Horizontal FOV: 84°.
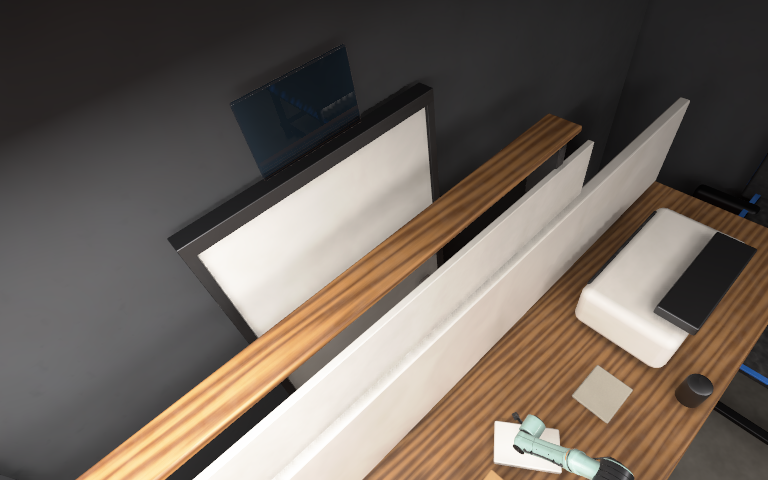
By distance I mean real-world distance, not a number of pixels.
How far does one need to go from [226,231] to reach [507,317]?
143.3 cm

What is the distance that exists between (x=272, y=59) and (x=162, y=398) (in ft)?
4.535

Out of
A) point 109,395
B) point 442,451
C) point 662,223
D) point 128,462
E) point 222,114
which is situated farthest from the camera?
point 662,223

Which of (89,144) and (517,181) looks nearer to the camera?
(89,144)

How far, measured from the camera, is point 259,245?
1517 millimetres

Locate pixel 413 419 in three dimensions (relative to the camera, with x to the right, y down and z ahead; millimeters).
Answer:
(136, 825, 1982)

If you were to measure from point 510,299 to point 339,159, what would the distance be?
3.522 ft

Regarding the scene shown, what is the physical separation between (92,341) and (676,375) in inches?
95.94

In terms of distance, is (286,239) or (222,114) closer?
(222,114)

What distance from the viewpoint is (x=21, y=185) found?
3.478 feet

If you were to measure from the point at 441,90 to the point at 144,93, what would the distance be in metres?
1.229

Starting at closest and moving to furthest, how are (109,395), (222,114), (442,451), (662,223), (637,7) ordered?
(222,114) < (109,395) < (442,451) < (662,223) < (637,7)

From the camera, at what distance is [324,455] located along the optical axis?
151.5cm

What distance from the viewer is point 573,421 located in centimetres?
197.0

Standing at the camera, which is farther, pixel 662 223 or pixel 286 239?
pixel 662 223

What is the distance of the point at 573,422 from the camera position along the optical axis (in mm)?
1967

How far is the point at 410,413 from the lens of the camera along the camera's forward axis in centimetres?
191.0

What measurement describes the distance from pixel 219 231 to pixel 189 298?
14.90 inches

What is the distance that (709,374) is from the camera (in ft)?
6.630

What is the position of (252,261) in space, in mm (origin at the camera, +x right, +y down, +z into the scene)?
(-467, 76, 1533)

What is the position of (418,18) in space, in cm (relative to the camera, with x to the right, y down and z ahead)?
(13.1, -84.1, 163.7)

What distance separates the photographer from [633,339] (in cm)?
202.3

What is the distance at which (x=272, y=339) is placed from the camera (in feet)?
4.196
